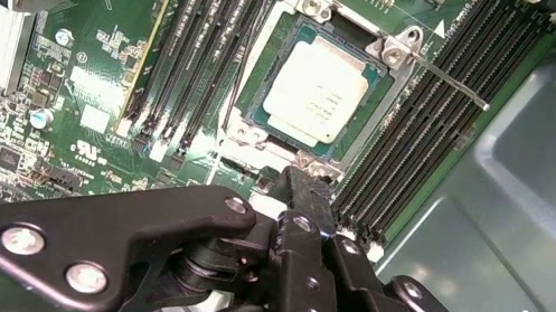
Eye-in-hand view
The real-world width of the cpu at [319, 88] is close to 4 centimetres.
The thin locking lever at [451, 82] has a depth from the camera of 22 centimetres.
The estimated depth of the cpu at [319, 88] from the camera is 22 centimetres.
